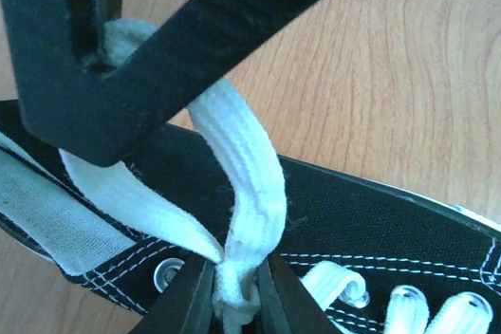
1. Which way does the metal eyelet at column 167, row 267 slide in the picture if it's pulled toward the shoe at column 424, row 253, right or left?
Right.
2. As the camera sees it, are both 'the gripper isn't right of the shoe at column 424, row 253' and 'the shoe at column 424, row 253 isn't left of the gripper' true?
Yes.
